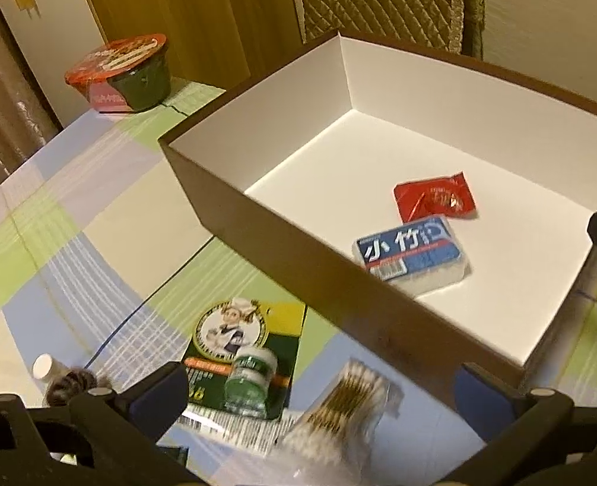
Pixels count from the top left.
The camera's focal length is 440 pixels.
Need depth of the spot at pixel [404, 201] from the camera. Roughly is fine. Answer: 40 cm
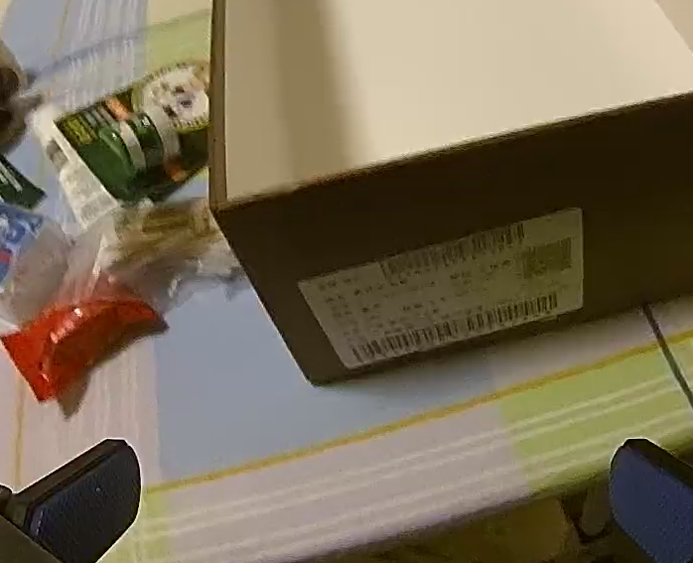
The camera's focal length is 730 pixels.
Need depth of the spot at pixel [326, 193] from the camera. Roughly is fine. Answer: 22 cm
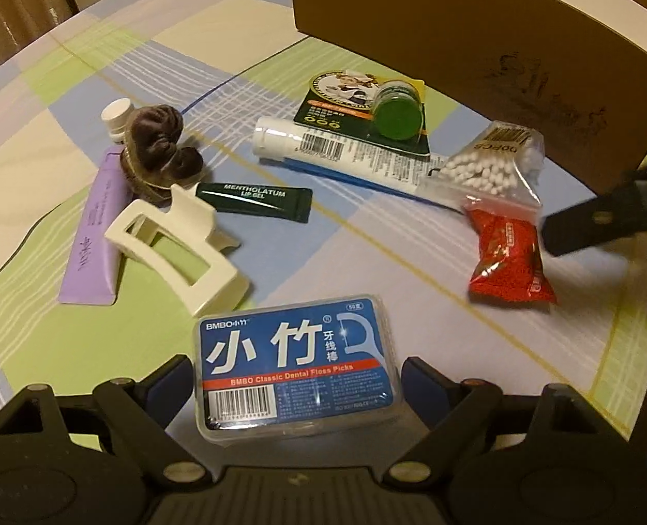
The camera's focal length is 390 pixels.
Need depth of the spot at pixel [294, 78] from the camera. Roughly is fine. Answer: 31 cm
